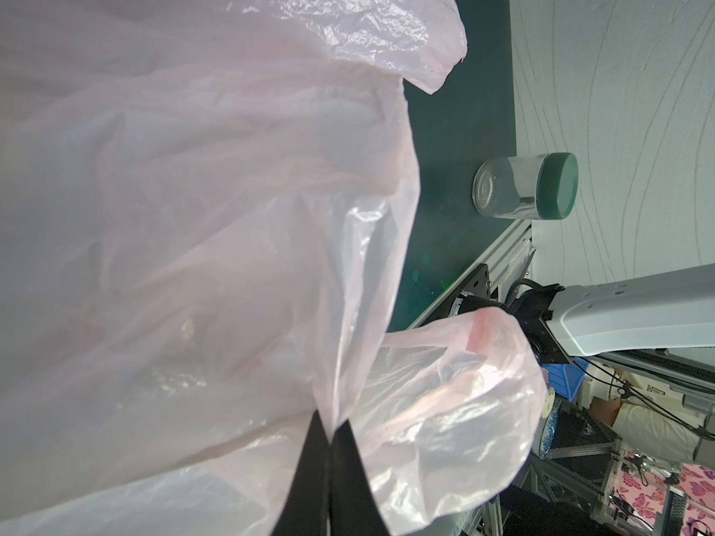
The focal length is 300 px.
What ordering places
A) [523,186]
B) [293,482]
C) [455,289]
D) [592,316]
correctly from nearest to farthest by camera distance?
1. [293,482]
2. [592,316]
3. [523,186]
4. [455,289]

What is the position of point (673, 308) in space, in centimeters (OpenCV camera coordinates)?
(26.5, 3.2, 28.2)

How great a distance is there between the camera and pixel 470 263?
0.509 metres

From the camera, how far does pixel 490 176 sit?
1.514ft

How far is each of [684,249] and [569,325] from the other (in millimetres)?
349

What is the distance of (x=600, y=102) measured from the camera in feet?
1.638

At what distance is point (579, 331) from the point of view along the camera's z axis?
339mm

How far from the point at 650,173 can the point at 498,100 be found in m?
0.253

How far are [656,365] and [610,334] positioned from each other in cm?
5.5

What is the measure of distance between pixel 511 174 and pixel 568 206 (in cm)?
8.2

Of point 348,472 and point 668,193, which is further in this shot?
point 668,193

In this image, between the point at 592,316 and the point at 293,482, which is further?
the point at 592,316

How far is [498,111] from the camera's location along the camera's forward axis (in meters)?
0.499

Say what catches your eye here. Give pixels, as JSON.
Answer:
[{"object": "plastic bag", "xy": [136, 233]}]

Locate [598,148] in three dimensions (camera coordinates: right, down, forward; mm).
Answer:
(391, -183, 528)

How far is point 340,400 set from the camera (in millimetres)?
90

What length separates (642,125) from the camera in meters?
0.484

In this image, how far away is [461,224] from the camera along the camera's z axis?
47.0 centimetres
